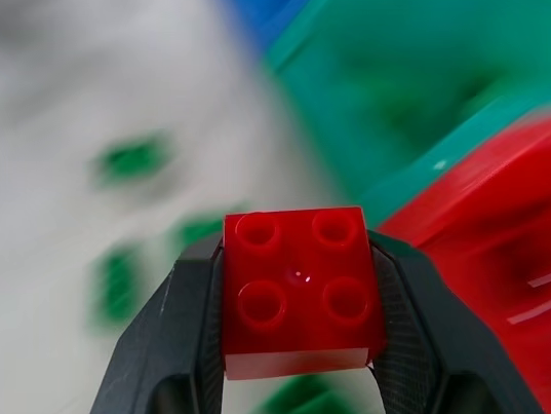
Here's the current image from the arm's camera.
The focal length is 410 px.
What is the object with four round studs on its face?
A red toy brick

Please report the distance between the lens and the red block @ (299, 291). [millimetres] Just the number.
80

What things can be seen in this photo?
Gripper jaws, a red brick, blurry green pieces, a teal container, a red container-like object, and a bit of something blue

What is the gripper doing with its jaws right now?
It is holding a red toy brick between its two jaws.

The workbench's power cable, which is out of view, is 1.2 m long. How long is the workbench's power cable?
The workbench's power cable is 1.2 m long.

